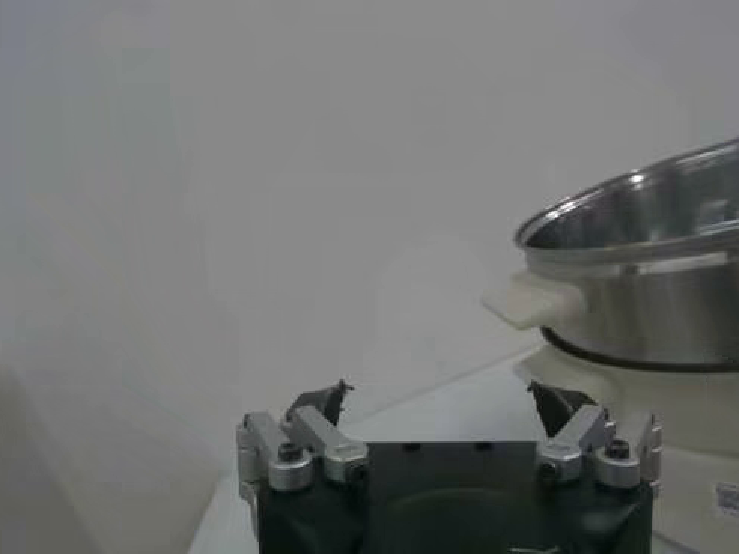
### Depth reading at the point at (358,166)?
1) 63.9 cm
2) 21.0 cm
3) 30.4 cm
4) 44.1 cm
1

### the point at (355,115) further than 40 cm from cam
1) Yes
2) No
1

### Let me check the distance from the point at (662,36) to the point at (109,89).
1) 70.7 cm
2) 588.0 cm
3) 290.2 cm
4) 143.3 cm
1

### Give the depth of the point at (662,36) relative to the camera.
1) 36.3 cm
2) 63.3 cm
2

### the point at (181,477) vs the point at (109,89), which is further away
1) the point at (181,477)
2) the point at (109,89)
1

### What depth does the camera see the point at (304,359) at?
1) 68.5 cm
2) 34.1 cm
1

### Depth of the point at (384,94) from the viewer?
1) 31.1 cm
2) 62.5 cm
2

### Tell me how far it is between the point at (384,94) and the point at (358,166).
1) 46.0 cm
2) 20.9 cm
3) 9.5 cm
3

